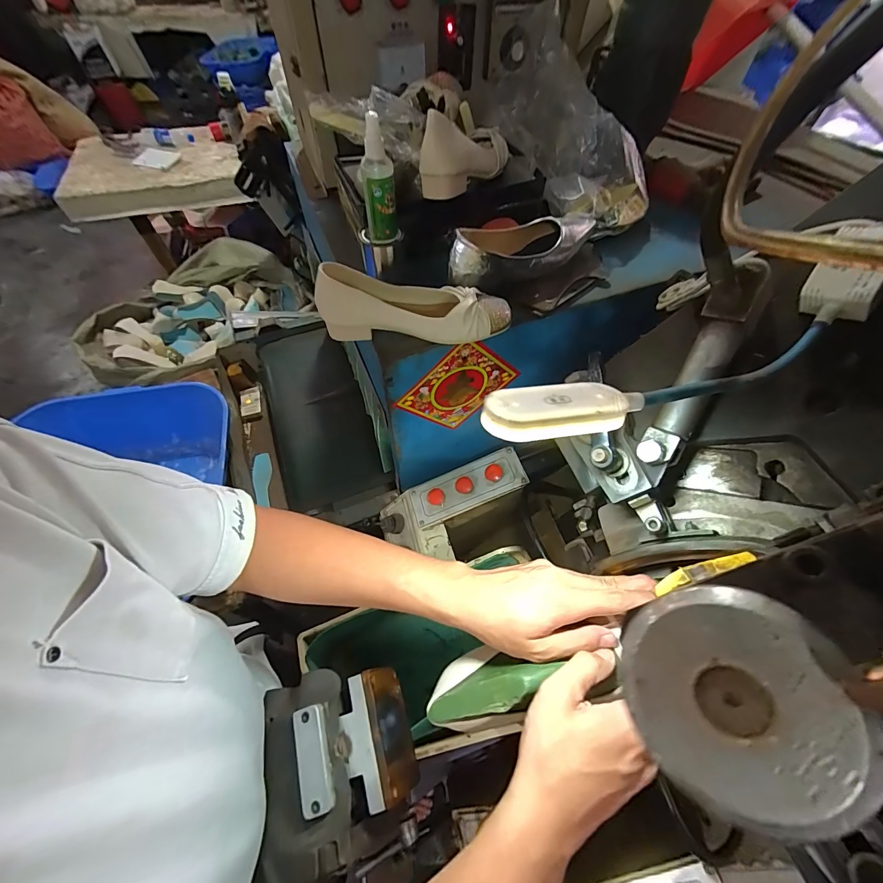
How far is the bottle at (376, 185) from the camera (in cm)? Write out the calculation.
Opposite edges: (369, 110), (384, 244)
Physical span across the view ≈ 16.7 cm
Span in the image = √((384 − 369)² + (244 − 110)²) = 135 px
Focal length ≈ 380 px
Depth = focal length × physical span / span in the image = 380 × 16.7 / 135 = 47.0 cm
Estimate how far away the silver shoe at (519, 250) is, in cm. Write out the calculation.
Opposite edges: (449, 257), (588, 239)
Physical span across the view ≈ 20.3 cm
Span in the image = √((588 − 449)² + (257 − 239)²) = 140 px
Depth = focal length × physical span / span in the image = 380 × 20.3 / 140 = 55.1 cm
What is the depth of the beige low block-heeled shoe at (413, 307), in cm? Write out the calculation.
Opposite edges: (314, 287), (510, 324)
Physical span across the view ≈ 25.8 cm
Span in the image = √((510 − 314)² + (324 − 287)²) = 199 px
Depth = focal length × physical span / span in the image = 380 × 25.8 / 199 = 49.3 cm
